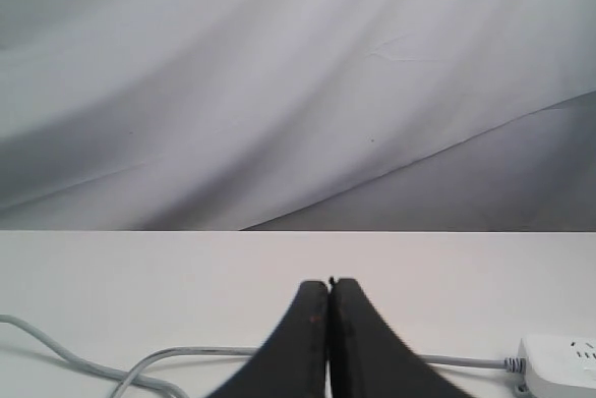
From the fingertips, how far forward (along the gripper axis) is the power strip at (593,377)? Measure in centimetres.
About 22.3 centimetres
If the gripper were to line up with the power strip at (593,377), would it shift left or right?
Right
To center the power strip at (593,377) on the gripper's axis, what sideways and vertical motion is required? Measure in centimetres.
21.0 centimetres right, then 19.6 centimetres down
